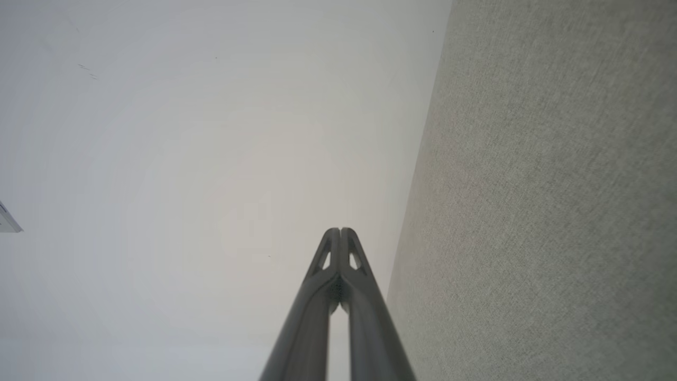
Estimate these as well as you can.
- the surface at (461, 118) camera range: 25 cm
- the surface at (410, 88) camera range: 54 cm
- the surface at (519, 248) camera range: 17 cm
